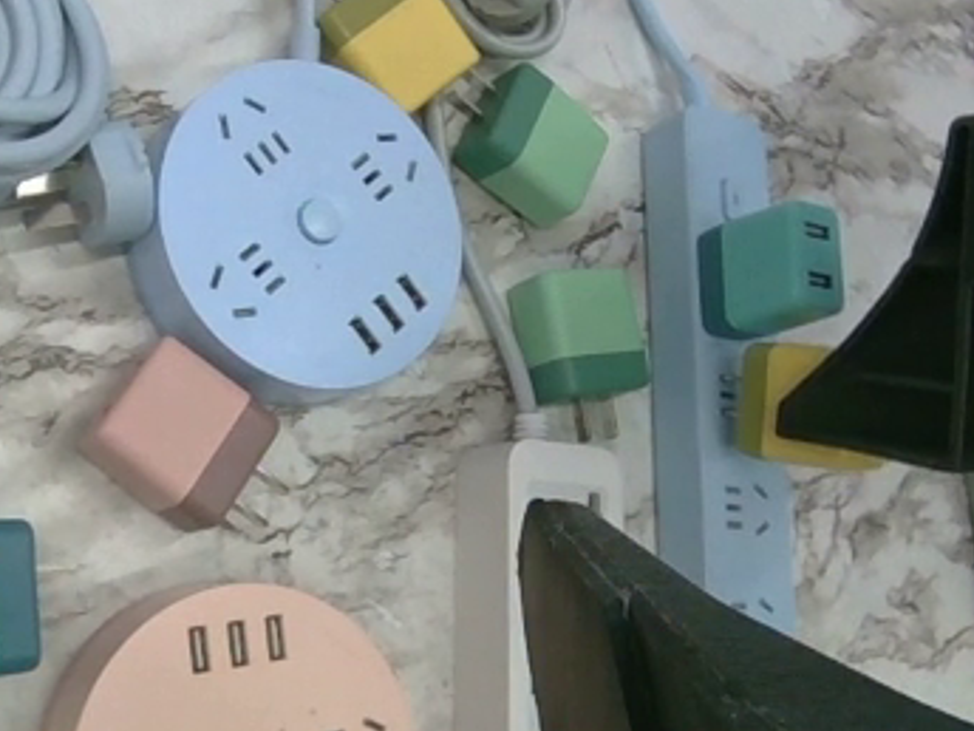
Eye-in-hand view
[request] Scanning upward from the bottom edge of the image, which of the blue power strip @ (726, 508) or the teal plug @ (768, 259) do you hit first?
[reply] The blue power strip.
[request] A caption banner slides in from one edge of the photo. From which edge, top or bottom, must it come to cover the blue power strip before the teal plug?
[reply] Bottom.
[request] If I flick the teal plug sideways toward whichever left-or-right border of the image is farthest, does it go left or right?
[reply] Left.
